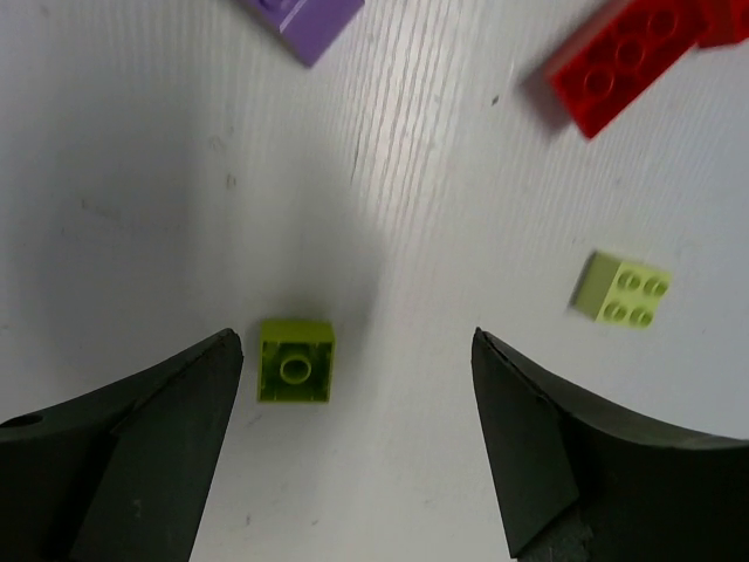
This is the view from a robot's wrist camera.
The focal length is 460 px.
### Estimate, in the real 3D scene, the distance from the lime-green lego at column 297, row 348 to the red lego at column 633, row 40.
about 0.184 metres

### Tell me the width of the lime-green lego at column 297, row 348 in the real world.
about 0.032 metres

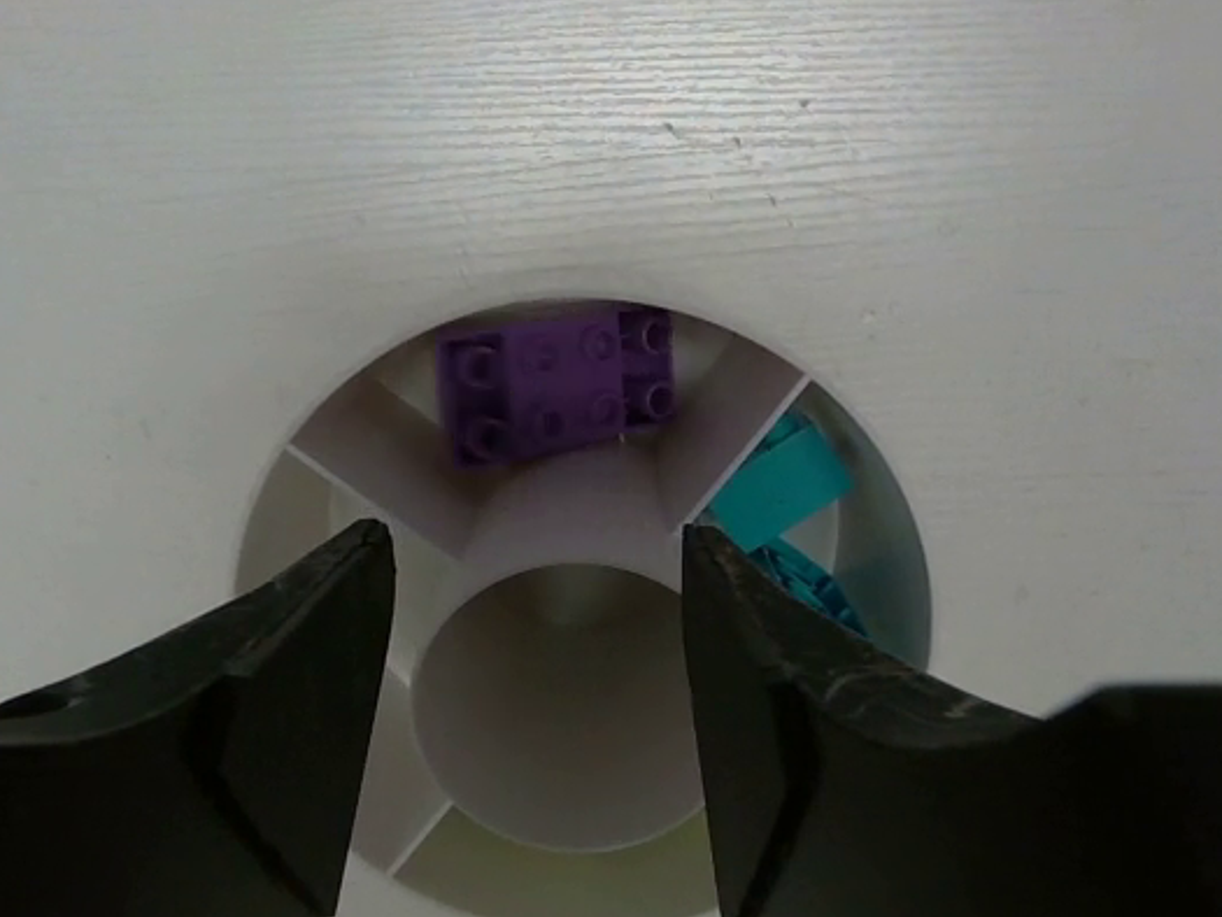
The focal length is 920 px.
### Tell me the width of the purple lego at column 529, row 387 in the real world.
about 0.032 metres

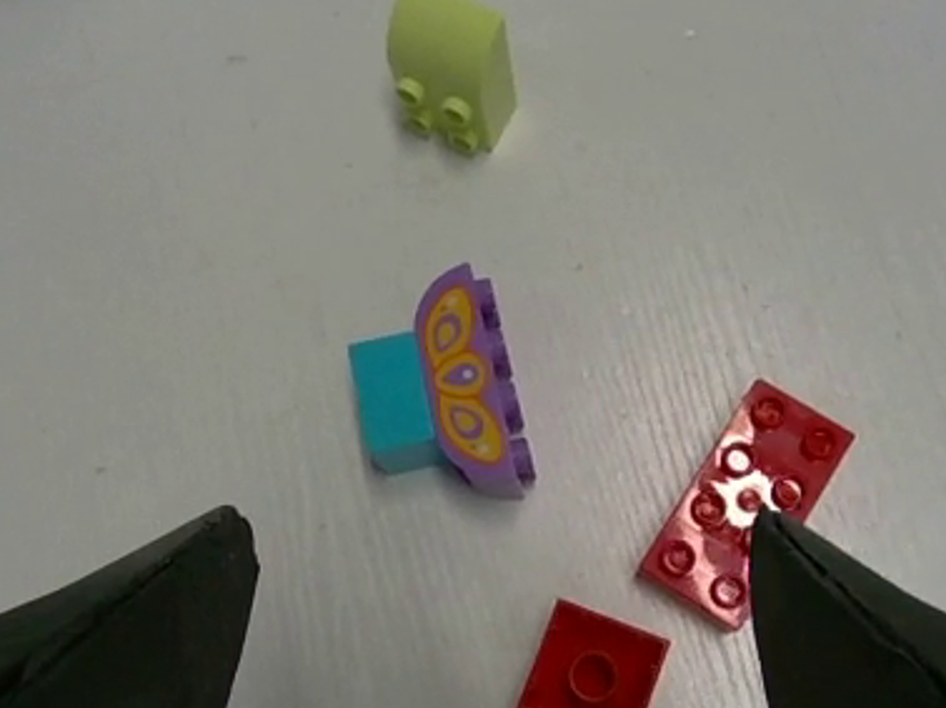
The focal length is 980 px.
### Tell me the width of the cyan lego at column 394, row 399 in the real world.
about 0.018 metres

